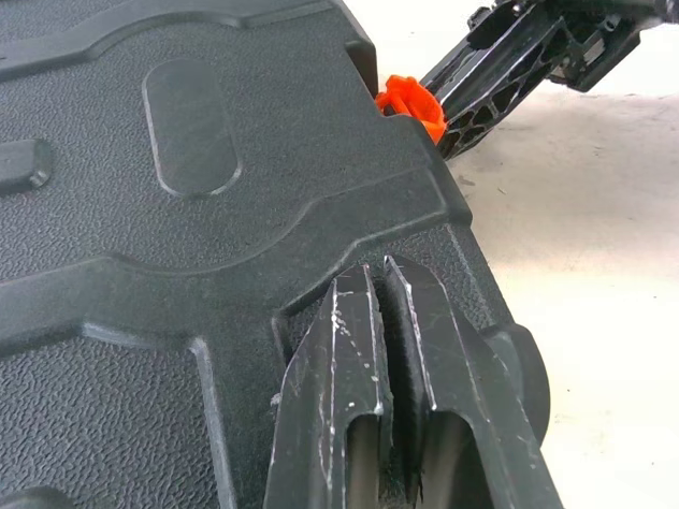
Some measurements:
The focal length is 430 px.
which one is more distant the spot at <213, 38> or the spot at <419, 316>
the spot at <213, 38>
How much distance separates the camera from the spot at <470, 350>?
roughly 6.4 cm
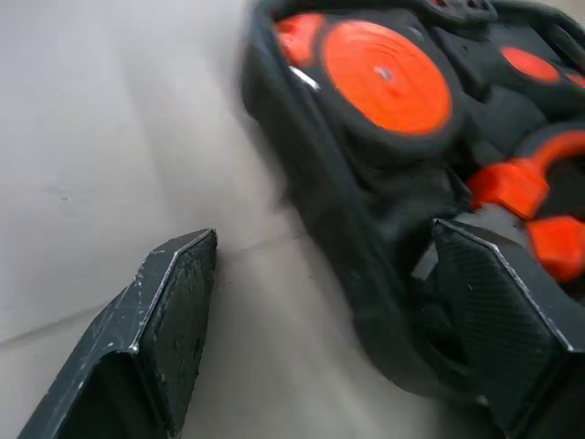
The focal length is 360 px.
which one is more distant the spot at <299, 202> or the spot at <257, 397>
the spot at <299, 202>
How much distance separates the camera from the spot at <163, 43>?
roughly 12.6 cm
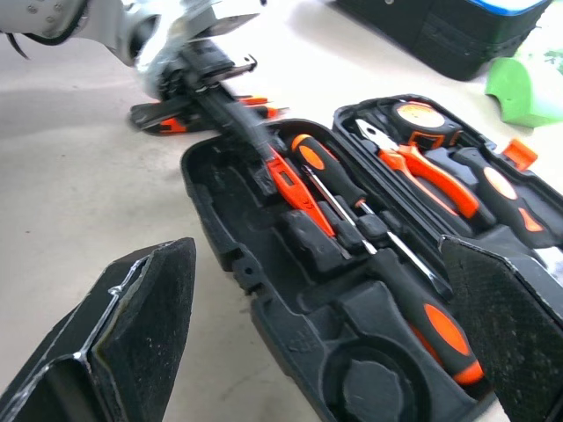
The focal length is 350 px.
which one is more distant the spot at <515, 216> or the spot at <234, 283>
the spot at <515, 216>
How much distance separates the camera from the spot at <318, 338>?
roughly 19.1 cm
